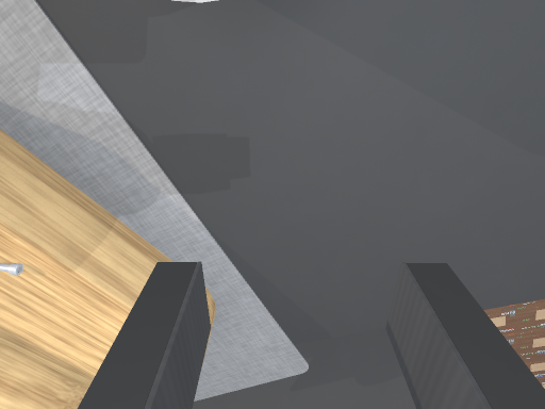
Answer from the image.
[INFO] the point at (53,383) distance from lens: 33 centimetres
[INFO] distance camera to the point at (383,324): 28 centimetres
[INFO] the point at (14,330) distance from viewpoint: 30 centimetres
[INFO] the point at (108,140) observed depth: 20 centimetres
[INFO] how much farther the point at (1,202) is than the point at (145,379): 13 centimetres
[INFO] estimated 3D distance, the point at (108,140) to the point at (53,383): 30 centimetres
